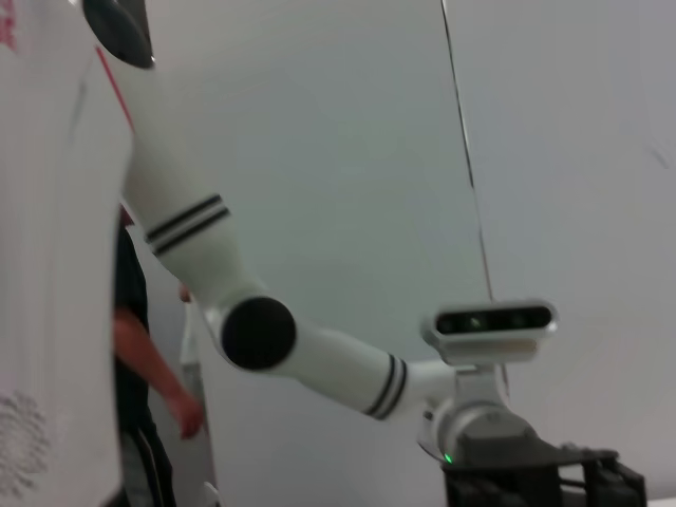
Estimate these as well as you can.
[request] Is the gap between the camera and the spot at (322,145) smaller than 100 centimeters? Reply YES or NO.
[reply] YES.
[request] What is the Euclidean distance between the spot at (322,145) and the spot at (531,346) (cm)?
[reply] Around 47.5 centimeters.
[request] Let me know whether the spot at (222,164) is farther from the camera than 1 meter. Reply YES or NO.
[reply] NO.
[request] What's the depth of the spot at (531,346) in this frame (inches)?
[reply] Around 17.3 inches.
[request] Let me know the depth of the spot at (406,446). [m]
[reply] Around 0.806 meters.
